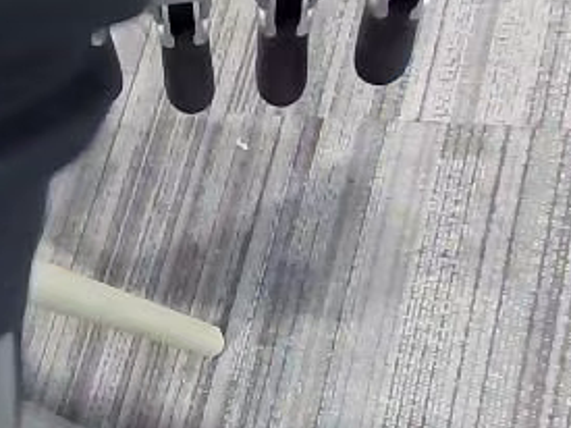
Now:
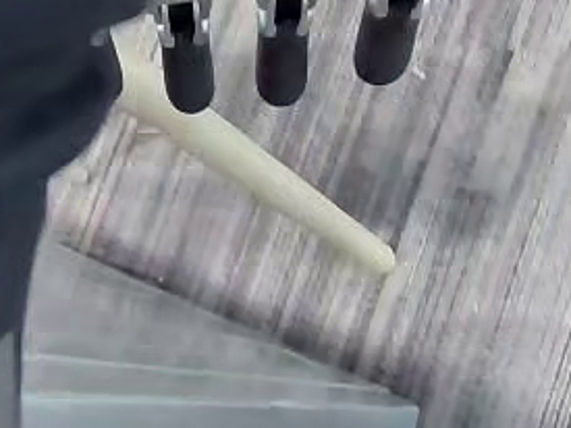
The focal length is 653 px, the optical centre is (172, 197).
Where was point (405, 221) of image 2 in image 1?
[233, 297]
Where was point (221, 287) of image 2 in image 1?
[65, 381]
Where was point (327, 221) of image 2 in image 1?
[115, 312]
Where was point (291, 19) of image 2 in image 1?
on the gripper
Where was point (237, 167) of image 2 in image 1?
out of view
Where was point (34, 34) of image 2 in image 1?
on the gripper
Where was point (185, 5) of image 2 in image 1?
on the gripper
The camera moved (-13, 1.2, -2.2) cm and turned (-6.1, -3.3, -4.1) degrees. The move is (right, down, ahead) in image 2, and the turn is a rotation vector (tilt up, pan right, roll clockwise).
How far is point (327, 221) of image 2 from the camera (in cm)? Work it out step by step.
Same point in image 1: (115, 312)
Lens distortion: small
Without the rotation = (115, 312) rotated by (6.1, 3.3, 4.1) degrees = (148, 238)
Disparity in x = 148 − 327 = -179 px
Pixels from centre = 148 − 172 = -24 px
Depth = (focal length × move right − pixels from centre × move ahead) / disparity = (653 × (-13) − (-24) × (-2.2)) / (-179) = (-8489 − 52.8) / (-179) = -8541.8 / (-179) = 47.7 cm
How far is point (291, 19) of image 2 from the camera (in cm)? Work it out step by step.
Same point in image 1: it moves with the camera, so can't triangulate
Estimated depth ≈ 17.4 cm
